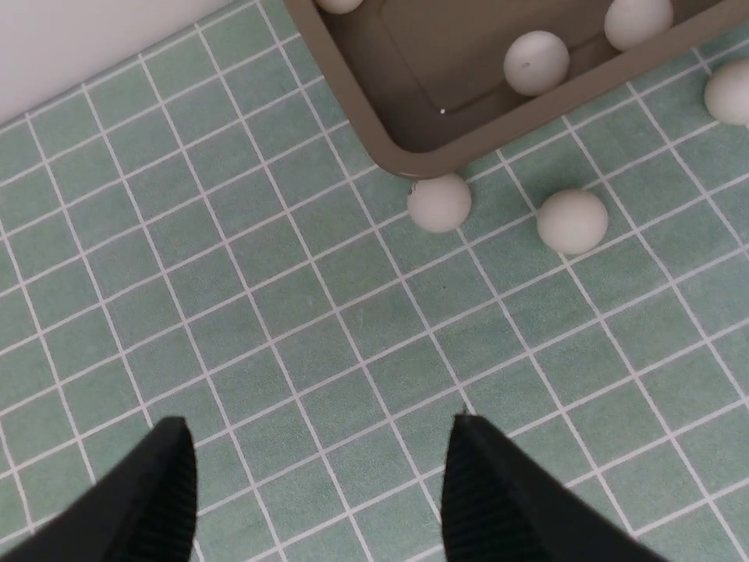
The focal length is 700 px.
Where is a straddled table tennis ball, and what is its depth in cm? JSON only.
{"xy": [571, 217], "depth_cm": 42.0}
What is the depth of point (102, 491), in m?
0.091
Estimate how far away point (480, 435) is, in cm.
10.5
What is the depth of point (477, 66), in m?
0.485
